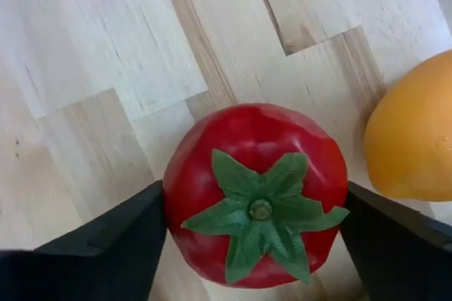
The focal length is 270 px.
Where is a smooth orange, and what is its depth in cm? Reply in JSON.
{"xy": [439, 125], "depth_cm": 10.0}
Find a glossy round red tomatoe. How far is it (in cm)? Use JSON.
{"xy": [255, 196], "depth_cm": 8.0}
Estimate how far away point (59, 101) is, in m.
0.136
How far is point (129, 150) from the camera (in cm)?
13.9
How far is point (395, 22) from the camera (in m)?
0.143
